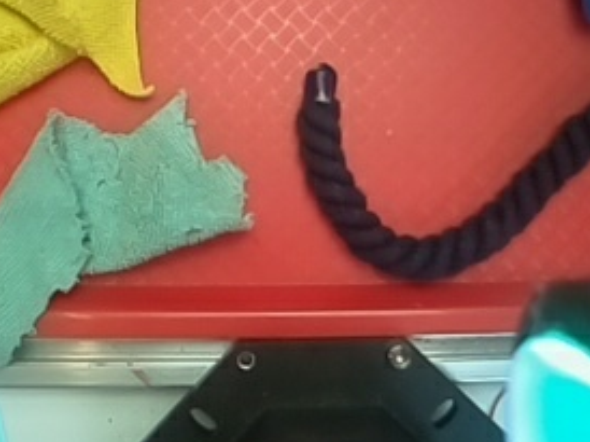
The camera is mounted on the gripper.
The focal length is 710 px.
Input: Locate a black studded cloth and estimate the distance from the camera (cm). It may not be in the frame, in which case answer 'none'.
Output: none
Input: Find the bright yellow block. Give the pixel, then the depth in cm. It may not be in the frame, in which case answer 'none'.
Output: none
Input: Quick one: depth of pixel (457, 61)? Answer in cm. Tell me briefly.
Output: 30.1 cm, roughly.
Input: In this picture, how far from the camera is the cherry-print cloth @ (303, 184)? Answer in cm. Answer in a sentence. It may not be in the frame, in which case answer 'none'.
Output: none
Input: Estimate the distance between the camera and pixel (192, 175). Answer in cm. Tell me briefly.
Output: Maybe 28.9 cm.
